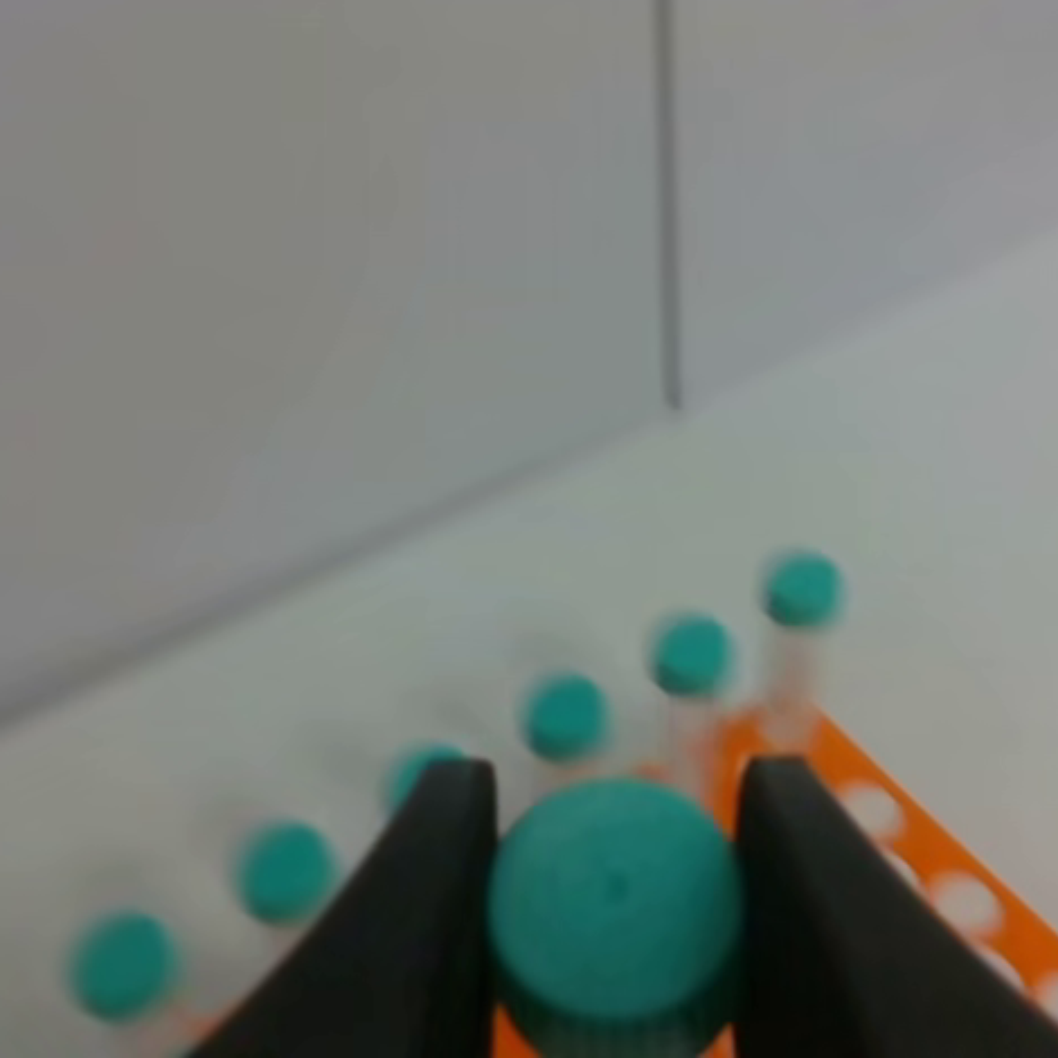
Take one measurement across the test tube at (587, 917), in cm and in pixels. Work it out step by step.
Real size ≈ 2.0 cm
Opposite edges: (487, 917), (741, 917)
Apparent size = 741 - 487 = 254 px
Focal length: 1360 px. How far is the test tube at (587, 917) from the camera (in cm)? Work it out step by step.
Depth = focal length · real size / apparent size = 1360 · 2.0 / 254 = 10.7 cm
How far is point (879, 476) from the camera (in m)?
0.554
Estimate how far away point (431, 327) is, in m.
0.487
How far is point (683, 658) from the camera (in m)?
0.332
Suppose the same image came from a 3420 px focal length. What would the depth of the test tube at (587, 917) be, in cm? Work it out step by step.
Depth = focal length · real size / apparent size = 3420 · 2.0 / 254 = 26.9 cm
